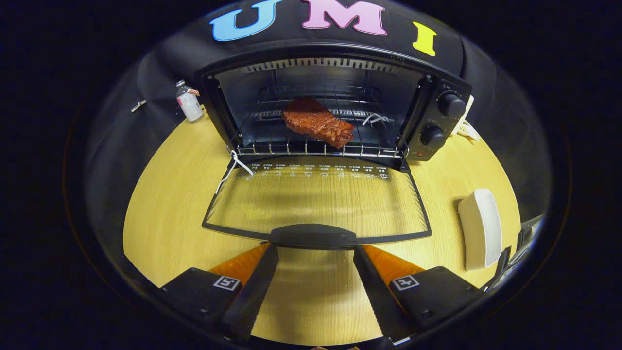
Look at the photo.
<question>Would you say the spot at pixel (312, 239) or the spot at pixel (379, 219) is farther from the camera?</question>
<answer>The spot at pixel (379, 219).</answer>
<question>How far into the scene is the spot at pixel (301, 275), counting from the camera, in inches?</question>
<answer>It's roughly 6.0in from the lens.</answer>
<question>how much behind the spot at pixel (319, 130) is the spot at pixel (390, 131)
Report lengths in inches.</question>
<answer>It's 2.5in farther away.</answer>
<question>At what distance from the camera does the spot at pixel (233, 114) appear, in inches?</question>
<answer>Roughly 7.1in from the viewpoint.</answer>
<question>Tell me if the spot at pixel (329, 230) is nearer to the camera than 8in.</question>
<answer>yes</answer>
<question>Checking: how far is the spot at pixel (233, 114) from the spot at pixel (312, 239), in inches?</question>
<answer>8.0in or so.</answer>
